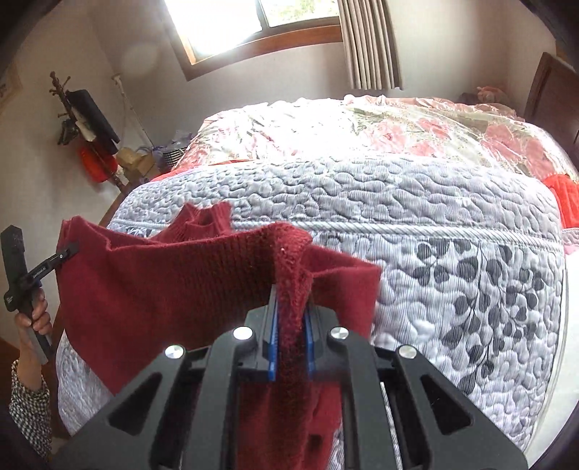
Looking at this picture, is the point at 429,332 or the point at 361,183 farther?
the point at 361,183

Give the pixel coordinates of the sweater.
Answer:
[163,289]

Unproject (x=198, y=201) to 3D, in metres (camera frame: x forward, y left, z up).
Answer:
(0.381, 0.168, 0.067)

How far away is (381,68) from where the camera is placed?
1027mm

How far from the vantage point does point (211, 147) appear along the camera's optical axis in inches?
39.22

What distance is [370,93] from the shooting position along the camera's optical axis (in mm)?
1219

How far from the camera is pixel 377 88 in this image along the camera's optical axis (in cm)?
115.1

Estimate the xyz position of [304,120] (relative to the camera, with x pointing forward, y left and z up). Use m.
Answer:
(0.924, -0.064, 0.543)

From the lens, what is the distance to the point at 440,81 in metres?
0.958

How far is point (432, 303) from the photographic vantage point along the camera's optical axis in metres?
0.174

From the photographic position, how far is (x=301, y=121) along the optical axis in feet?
3.046

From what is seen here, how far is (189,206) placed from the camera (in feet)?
1.193

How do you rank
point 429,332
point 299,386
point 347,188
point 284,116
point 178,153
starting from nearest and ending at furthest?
1. point 299,386
2. point 429,332
3. point 347,188
4. point 284,116
5. point 178,153

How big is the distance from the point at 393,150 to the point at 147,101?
2.459 m

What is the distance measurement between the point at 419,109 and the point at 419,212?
2.930 ft

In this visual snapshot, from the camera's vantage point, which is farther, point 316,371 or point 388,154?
point 388,154

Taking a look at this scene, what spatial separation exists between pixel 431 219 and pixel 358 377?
0.216 m

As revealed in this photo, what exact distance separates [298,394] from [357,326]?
0.103 meters
